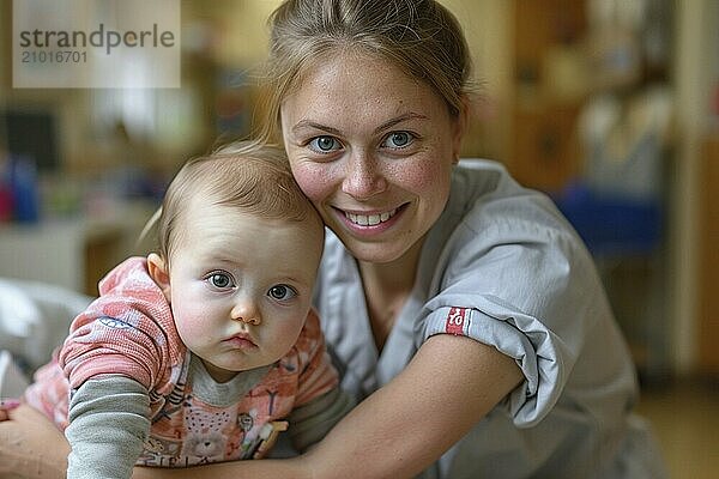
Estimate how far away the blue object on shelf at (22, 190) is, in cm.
236.9
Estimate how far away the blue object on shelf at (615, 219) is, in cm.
278.7
